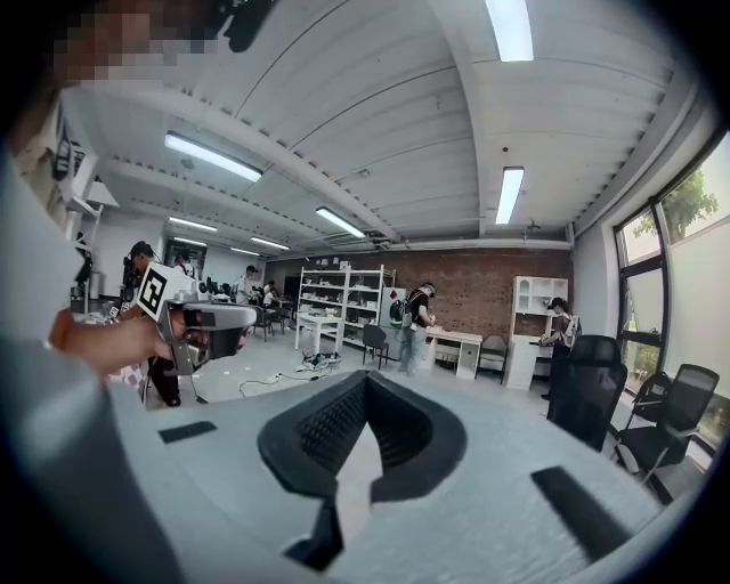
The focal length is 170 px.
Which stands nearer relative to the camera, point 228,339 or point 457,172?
point 228,339

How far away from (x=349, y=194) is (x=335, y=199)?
0.271 metres

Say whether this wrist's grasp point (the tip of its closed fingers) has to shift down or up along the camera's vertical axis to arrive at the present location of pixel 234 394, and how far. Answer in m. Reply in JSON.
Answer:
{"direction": "down", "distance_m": 1.187}

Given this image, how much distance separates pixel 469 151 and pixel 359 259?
3947 millimetres

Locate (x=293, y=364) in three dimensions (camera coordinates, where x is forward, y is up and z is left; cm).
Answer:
(276.3, -130.7, 126.3)

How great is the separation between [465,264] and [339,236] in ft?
10.288

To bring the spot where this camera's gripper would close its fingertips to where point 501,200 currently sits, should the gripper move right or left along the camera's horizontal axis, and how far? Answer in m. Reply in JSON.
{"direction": "right", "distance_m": 1.601}

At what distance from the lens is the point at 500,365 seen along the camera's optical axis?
8.629 feet

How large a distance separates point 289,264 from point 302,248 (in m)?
1.131

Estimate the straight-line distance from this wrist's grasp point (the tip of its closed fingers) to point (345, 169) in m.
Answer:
2.554

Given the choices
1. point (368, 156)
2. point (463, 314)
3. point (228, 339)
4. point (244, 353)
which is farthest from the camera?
point (463, 314)

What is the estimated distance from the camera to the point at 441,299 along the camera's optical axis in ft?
11.860

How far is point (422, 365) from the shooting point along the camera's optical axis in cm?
323.3

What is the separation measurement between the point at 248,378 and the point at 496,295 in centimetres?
454.2

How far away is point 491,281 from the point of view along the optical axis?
3.064m

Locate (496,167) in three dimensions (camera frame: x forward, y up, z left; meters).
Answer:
(1.466, 1.436, -1.528)

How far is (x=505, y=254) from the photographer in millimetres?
2921

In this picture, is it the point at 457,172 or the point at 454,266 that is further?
the point at 454,266

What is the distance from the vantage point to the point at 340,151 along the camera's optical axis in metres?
1.687

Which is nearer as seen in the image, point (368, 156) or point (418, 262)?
point (368, 156)

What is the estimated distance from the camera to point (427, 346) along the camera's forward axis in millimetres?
3249

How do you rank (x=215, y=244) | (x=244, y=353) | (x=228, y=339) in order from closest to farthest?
1. (x=228, y=339)
2. (x=244, y=353)
3. (x=215, y=244)

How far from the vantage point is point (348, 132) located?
1.407 meters

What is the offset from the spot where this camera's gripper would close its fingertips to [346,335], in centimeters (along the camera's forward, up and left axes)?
(442.5, -118.3, 51.8)

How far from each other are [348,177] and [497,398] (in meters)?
3.847

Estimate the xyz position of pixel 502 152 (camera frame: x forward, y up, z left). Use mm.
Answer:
(1236, 1458, -1444)

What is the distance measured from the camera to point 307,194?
2.725m
